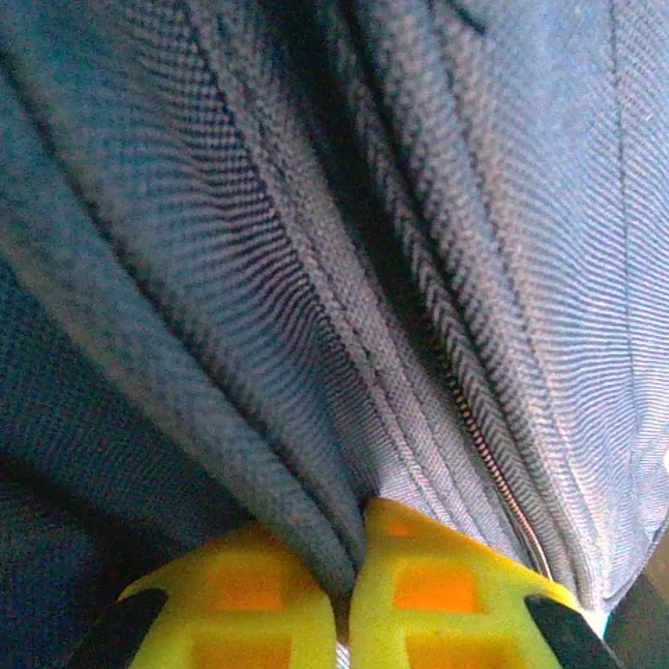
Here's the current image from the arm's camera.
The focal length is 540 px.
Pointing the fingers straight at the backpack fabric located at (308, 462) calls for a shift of 0.4 cm left and 2.7 cm up.
